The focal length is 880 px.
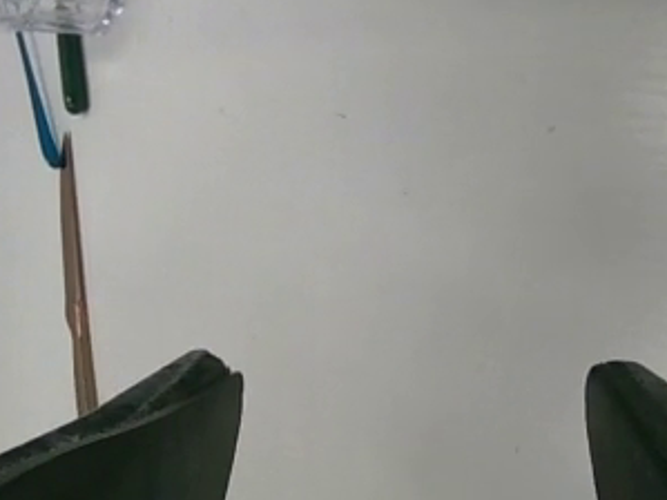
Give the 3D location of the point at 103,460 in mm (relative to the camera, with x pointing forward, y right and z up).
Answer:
(95, -24, -22)

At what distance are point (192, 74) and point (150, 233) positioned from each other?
0.09m

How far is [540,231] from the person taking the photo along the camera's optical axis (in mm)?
294

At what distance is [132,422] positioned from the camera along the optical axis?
0.11 metres

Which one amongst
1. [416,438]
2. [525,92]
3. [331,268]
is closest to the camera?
[525,92]

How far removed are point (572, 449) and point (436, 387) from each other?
0.208 ft

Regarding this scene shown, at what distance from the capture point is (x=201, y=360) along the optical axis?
13.8 centimetres

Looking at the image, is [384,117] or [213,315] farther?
[213,315]

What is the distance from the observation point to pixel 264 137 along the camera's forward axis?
1.349 feet

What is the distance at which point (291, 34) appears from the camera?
1.295 feet

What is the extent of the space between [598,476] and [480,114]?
0.20 m

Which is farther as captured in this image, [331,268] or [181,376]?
[331,268]

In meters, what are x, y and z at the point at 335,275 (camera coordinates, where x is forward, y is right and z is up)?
(0.376, 0.002, -0.011)

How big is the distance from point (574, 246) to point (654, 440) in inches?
7.43

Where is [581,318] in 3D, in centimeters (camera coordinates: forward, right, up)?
(28.2, 8.2, -2.2)

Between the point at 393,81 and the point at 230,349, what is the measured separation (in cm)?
16.4

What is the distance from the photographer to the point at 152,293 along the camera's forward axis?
1.613ft

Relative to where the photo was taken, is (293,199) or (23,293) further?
(23,293)

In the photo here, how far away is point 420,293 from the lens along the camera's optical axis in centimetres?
33.7

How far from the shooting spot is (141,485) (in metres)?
0.10

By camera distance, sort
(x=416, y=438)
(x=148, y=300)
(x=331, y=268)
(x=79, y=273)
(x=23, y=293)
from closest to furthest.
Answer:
1. (x=416, y=438)
2. (x=331, y=268)
3. (x=148, y=300)
4. (x=79, y=273)
5. (x=23, y=293)

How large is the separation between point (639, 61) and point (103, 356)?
380mm

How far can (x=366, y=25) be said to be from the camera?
1.172 feet
